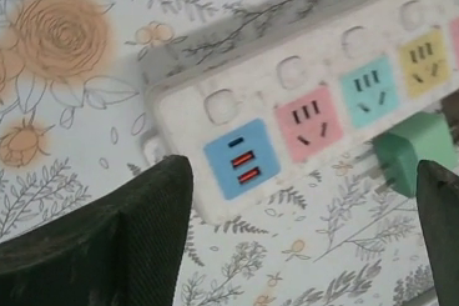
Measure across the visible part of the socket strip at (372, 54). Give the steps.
Actual size ≈ 7.9 cm
Opposite edges: (347, 2), (404, 118)
Size in the image = √((404 − 347)² + (118 − 2)²) = 129 px
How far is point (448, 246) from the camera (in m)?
0.115
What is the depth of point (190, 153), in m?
0.242
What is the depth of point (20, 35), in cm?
22.5
